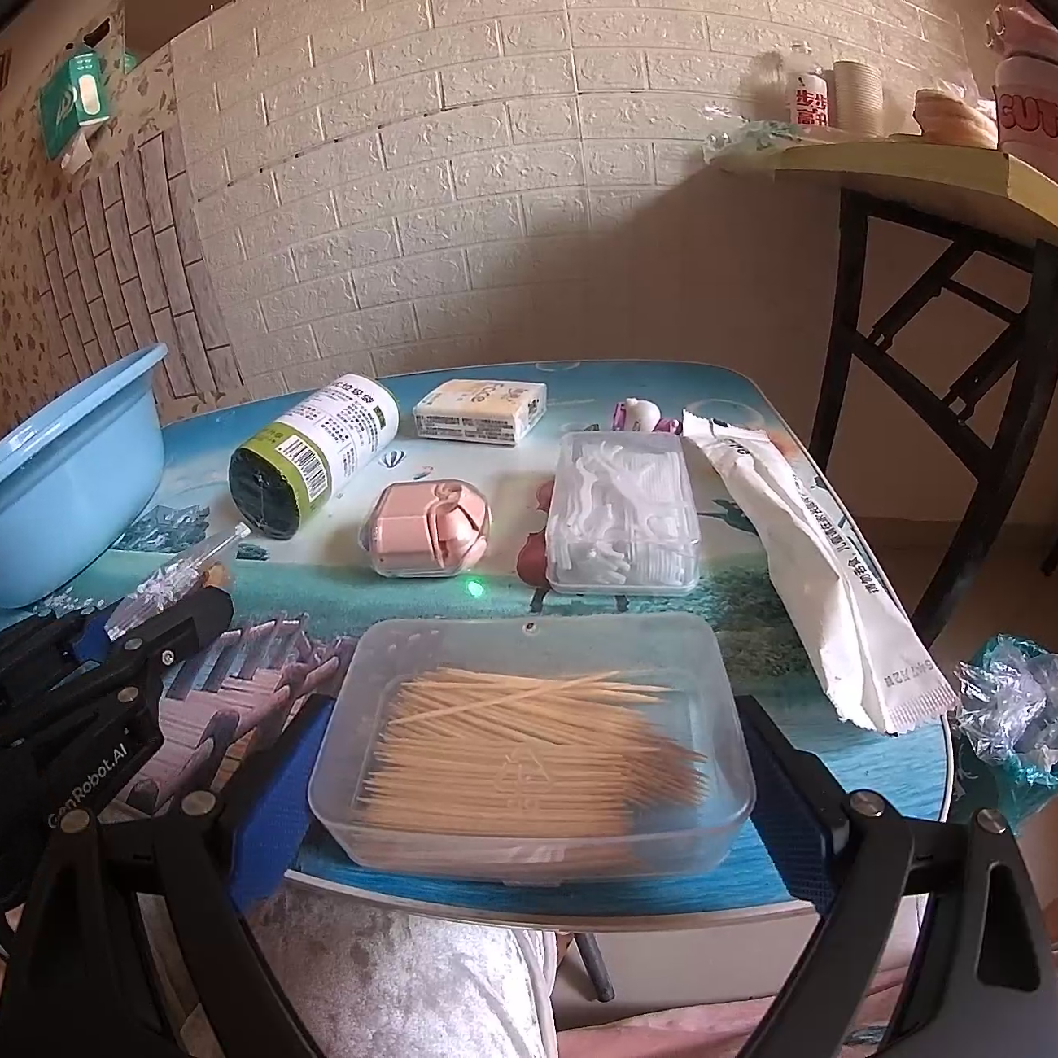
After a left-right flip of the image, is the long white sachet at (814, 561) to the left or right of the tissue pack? left
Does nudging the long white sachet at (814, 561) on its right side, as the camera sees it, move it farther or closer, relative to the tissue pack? closer
